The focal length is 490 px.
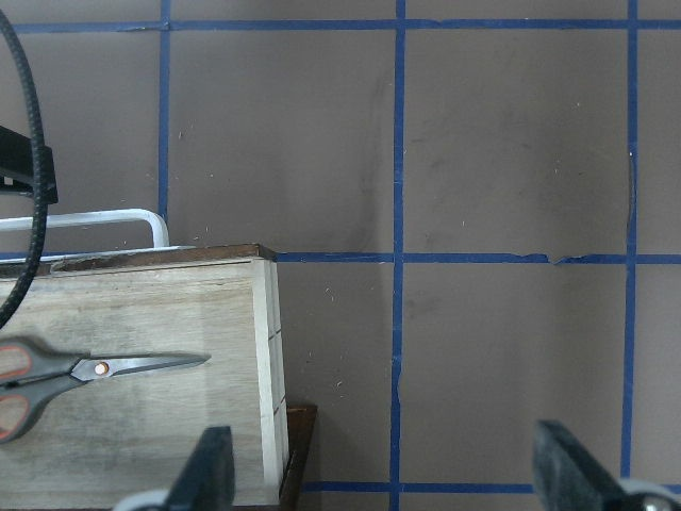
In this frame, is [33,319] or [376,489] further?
[376,489]

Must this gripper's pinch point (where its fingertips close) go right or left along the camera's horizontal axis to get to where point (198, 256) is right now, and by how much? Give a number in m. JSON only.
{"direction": "left", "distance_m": 0.107}

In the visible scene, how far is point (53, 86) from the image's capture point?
506mm

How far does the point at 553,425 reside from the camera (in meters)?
0.14

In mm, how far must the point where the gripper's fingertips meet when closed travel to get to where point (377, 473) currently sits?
386

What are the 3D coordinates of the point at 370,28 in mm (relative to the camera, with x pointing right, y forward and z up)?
(29, 500, 232)

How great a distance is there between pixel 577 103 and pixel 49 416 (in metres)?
0.56

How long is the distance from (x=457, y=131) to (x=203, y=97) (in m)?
0.26

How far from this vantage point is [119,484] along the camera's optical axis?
386 millimetres

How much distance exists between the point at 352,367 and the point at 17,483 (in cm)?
30.0

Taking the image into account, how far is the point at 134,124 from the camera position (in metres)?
0.51

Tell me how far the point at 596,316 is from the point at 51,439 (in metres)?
0.51

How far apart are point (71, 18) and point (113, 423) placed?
405 mm

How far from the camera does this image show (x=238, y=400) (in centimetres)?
38.4

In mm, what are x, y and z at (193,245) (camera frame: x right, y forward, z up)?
(-153, 509, 12)

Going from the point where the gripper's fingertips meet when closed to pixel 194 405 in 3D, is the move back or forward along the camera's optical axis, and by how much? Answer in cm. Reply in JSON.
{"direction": "forward", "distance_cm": 22.5}

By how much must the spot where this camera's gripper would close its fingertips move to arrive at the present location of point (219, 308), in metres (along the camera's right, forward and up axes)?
(-0.108, 0.226, 0.018)

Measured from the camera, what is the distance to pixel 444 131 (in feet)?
1.64

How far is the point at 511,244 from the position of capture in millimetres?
502

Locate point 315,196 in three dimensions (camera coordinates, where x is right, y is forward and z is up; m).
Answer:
(-0.027, 0.505, 0.062)

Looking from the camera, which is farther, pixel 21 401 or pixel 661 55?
pixel 661 55

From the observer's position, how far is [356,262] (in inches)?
19.90

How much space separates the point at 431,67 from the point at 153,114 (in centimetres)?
28.7

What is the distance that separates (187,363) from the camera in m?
0.39
